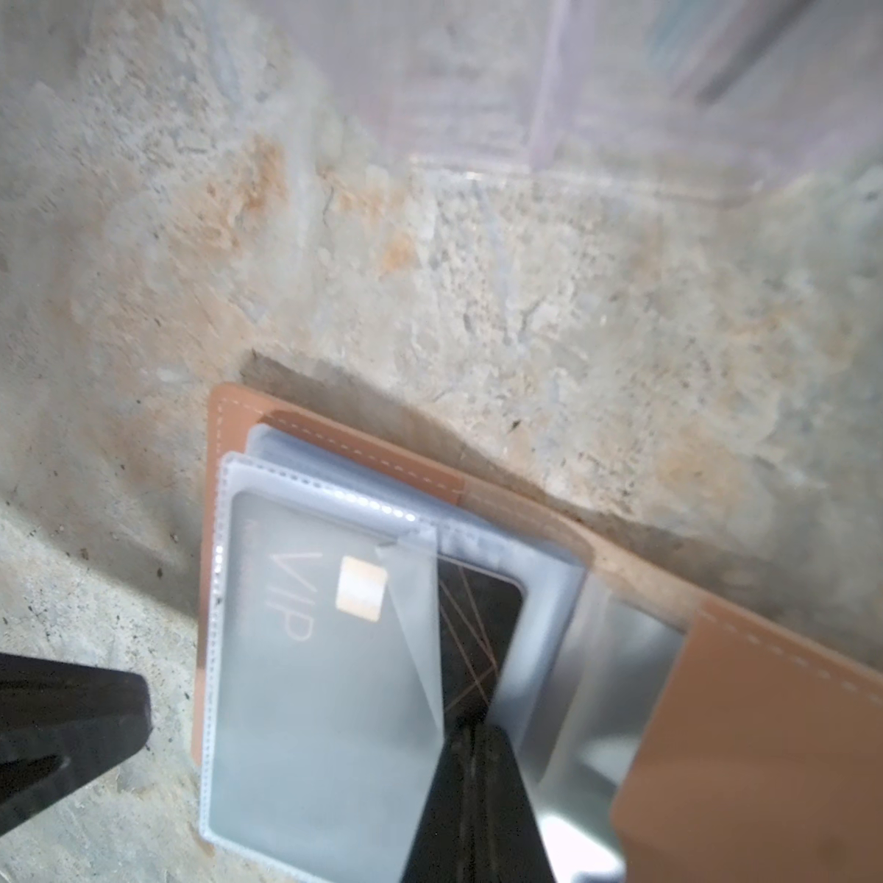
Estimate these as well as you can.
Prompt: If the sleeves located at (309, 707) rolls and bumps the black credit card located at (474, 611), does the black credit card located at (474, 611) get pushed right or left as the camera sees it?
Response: right

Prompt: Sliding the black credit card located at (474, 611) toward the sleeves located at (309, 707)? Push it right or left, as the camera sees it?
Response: left

